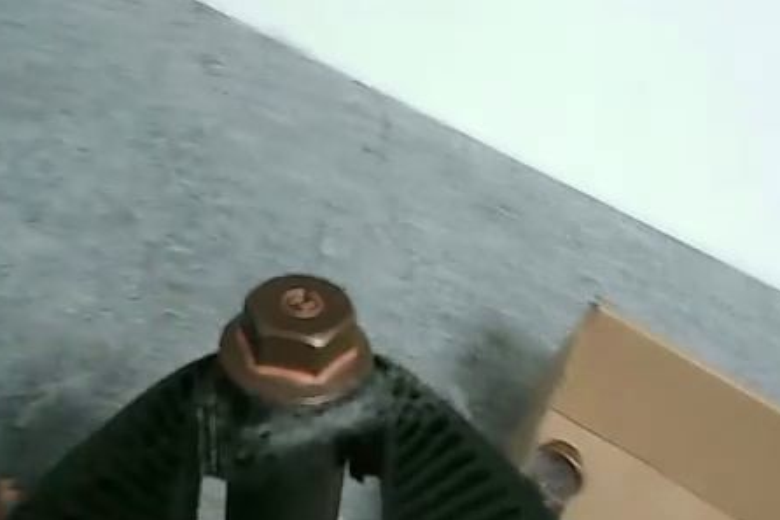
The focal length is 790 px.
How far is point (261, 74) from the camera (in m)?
0.433
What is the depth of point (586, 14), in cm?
40.6
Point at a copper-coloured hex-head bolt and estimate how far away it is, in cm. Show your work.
Position in the image: (298, 347)
Opposite edges: (227, 372), (355, 317)
Size in the image = sqrt((355 - 227)**2 + (372 - 317)**2) = 139 px
Real size ~ 1.8 cm
Depth = focal length * real size / size in the image = 790 * 1.8 / 139 = 10.2 cm
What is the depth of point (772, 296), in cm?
42.1
